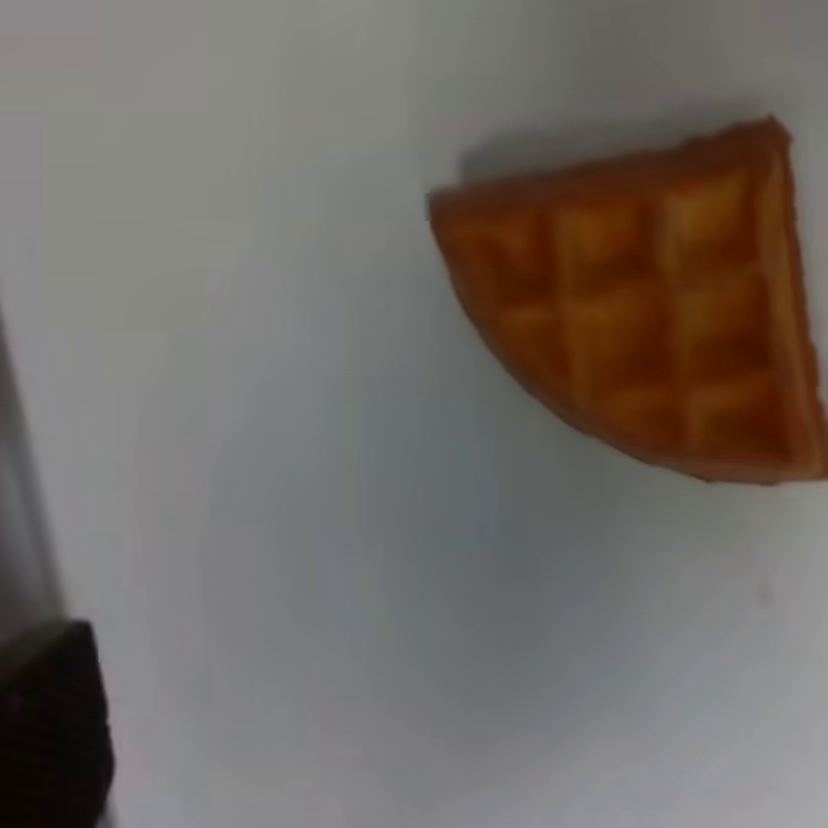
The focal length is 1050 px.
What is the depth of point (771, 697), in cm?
25.4
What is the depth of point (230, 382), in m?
0.26
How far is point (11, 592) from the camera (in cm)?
26.9
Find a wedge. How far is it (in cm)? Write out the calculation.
Pixel: (652, 302)
Opposite edges: (482, 336), (805, 290)
Size in the image = √((805 − 482)² + (336 − 290)²) = 326 px
Real size ≈ 7.2 cm
Distance = focal length × real size ÷ size in the image = 1050 × 7.2 ÷ 326 = 23.2 cm
